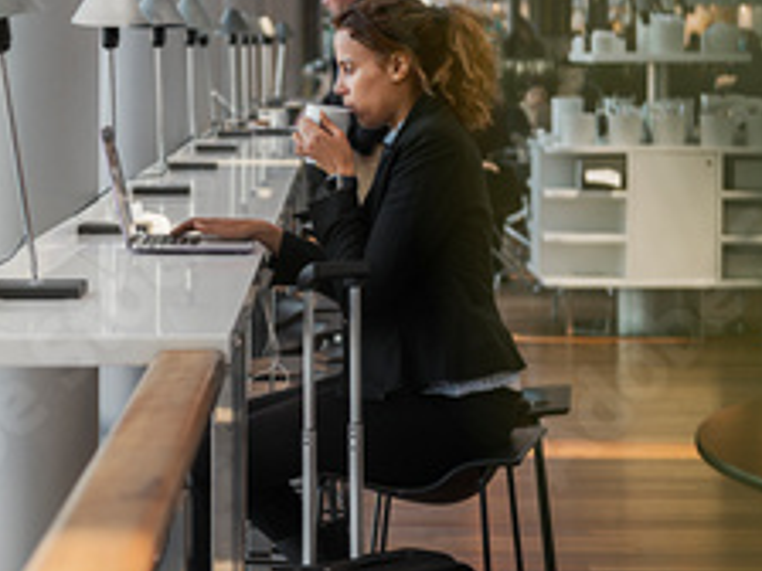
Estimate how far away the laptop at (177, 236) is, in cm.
370.3
